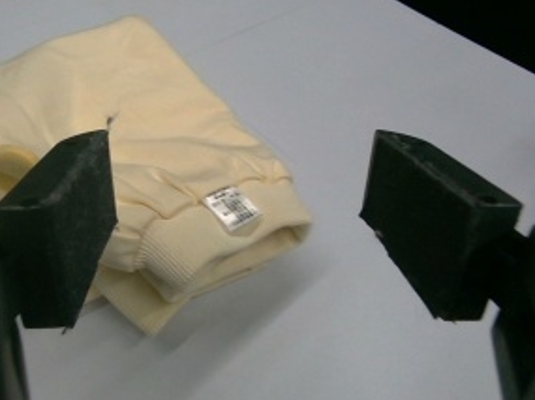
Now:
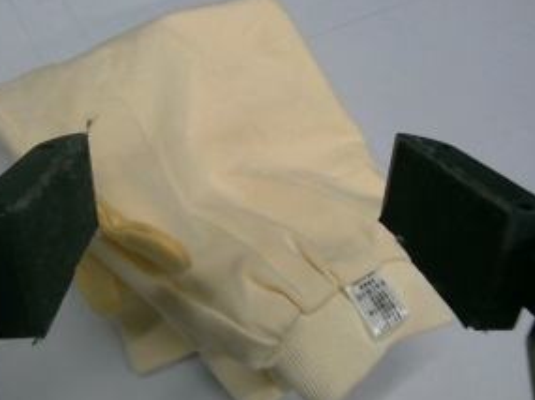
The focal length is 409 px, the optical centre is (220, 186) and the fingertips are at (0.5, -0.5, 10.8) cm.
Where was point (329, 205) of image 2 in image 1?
[194, 151]
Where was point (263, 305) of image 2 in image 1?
[126, 212]
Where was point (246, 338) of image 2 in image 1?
[115, 237]
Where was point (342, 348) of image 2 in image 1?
[198, 238]
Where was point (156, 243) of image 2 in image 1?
[15, 154]
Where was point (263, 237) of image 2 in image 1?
[132, 174]
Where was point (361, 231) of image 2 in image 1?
[219, 162]
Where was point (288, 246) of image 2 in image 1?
[153, 178]
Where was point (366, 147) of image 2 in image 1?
[231, 113]
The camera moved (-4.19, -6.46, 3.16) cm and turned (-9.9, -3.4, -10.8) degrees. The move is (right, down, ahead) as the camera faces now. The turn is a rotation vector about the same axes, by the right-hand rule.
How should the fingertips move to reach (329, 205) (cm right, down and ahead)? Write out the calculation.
Match in image 1: (194, 151)
Lens distortion: small
With the camera's turn undone = (194, 151) rotated by (9.9, 3.4, 10.8) degrees = (232, 76)
Shift in y = 76 - 205 = -129 px
Pixels from centre = 76 - 186 = -110 px
Depth = (focal length * move down - pixels from centre * move ahead) / shift = (409 * (-6.46) - (-110) * 3.16) / (-129) = (-2642.14 - (-347.6)) / (-129) = -2294.54 / (-129) = 17.8 cm
Right of the camera = (x - centre x) * depth / focal length = (329 - 220) * 17.8 / 409 = 4.7 cm
Down from the camera = (y - centre y) * depth / focal length = (205 - 186) * 17.8 / 409 = 0.8 cm
From the fingertips = (right, down, depth) - fingertips = (4.7, 0.8, 17.8) - (0.5, -0.5, 10.8) = (4.2, 1.3, 7.0) cm
Is that point where the fingertips would close? no
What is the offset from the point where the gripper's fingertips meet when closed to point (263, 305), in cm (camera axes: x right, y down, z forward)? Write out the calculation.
Match in image 1: (126, 212)
Lens distortion: small
With the camera's turn undone = (126, 212) rotated by (9.9, 3.4, 10.8) degrees = (154, 126)
Shift in y = 126 - 305 = -179 px
Pixels from centre = 126 - 186 = -60 px
Depth = (focal length * move down - pixels from centre * move ahead) / shift = (409 * (-6.46) - (-60) * 3.16) / (-179) = (-2642.14 - (-189.6)) / (-179) = -2452.54 / (-179) = 13.7 cm
Right of the camera = (x - centre x) * depth / focal length = (263 - 220) * 13.7 / 409 = 1.4 cm
Down from the camera = (y - centre y) * depth / focal length = (305 - 186) * 13.7 / 409 = 4.0 cm
From the fingertips = (right, down, depth) - fingertips = (1.4, 4.0, 13.7) - (0.5, -0.5, 10.8) = (0.9, 4.5, 2.9) cm
Is that point where the fingertips would close? no
